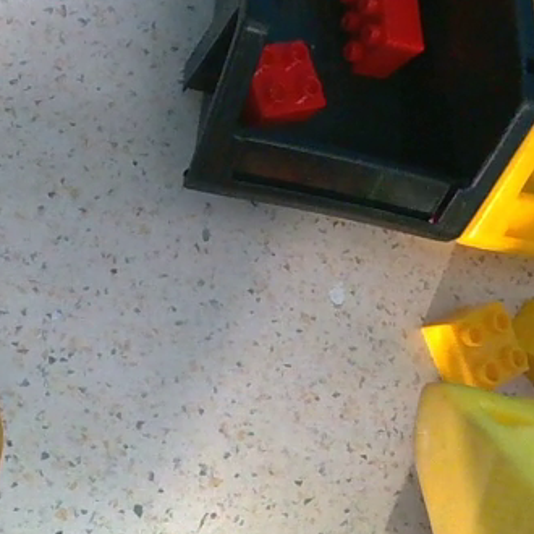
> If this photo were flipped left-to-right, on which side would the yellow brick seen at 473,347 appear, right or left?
left
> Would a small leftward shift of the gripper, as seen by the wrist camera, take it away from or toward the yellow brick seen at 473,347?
away from
